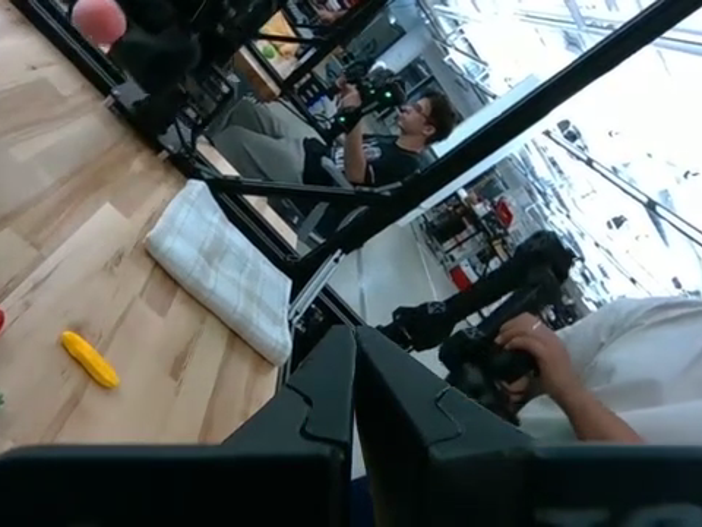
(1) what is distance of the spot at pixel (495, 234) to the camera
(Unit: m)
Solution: 4.964m.
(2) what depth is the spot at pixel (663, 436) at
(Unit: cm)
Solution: 55.4cm.
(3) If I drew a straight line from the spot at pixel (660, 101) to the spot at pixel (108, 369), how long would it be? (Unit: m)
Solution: 5.002m.
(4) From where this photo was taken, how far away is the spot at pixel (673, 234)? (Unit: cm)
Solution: 444.2cm.
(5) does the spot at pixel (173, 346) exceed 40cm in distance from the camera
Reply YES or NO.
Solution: YES.
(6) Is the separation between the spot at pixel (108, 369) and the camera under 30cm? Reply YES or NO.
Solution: NO.
